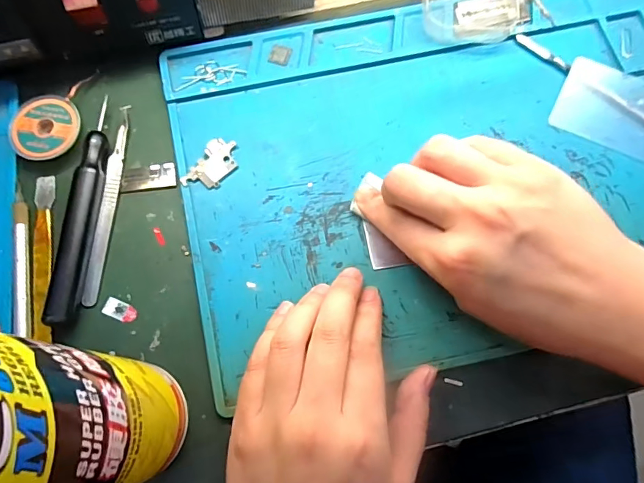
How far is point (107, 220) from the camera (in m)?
0.273
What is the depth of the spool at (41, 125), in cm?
28.3
